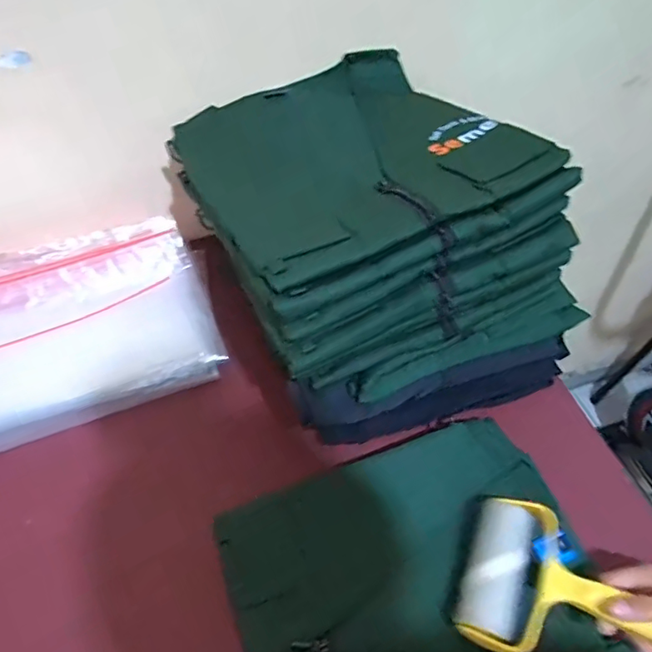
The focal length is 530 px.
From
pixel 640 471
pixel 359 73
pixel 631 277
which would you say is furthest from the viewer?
pixel 640 471

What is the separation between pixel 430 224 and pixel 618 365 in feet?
4.479

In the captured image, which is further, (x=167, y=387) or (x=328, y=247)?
(x=167, y=387)

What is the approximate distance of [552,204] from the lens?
0.452 meters

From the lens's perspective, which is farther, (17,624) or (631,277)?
(631,277)

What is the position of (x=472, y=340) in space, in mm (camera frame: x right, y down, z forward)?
(137, 13, 498)

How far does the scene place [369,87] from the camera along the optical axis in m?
0.616

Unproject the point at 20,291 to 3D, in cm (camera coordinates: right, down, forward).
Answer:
(-35.8, -4.1, 63.5)

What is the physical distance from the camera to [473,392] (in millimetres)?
558

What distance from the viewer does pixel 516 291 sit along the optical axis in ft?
1.623

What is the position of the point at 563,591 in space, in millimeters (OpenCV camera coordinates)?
(183, 205, 407)

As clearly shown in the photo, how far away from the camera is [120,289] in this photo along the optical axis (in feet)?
2.147

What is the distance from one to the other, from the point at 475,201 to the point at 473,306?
0.304 feet

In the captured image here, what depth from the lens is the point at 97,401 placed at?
55.7 cm

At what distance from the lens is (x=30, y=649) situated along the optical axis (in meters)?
0.441

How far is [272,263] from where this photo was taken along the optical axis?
400 millimetres

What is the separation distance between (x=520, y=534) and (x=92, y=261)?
55.0cm

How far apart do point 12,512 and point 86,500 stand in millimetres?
62

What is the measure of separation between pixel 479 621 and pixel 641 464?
119.6cm

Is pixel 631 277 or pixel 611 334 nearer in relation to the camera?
pixel 631 277

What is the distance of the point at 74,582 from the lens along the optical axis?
0.474 metres

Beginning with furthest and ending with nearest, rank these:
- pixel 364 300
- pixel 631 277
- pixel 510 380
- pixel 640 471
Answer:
1. pixel 640 471
2. pixel 631 277
3. pixel 510 380
4. pixel 364 300

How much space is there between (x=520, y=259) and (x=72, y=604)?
48.5 cm
